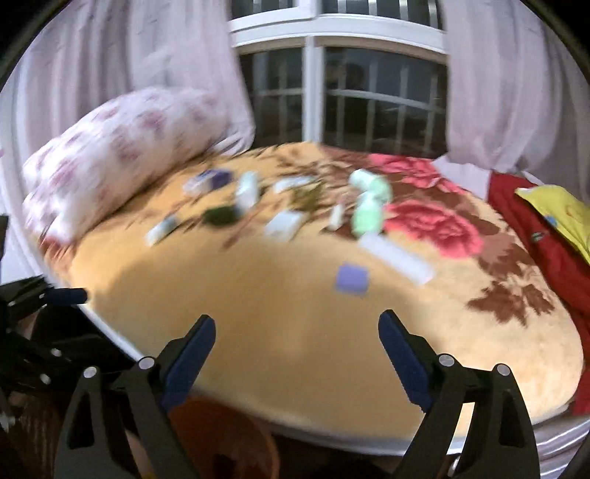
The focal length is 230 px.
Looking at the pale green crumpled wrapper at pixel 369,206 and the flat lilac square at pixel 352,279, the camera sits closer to the flat lilac square.
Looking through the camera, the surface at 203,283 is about 21.9 cm away.
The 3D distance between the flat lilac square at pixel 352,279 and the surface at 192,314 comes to 15.5 cm.
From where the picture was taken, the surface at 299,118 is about 74.2 cm away.
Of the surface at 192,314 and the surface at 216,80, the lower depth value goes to the surface at 192,314.
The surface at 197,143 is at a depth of 58.0 cm.
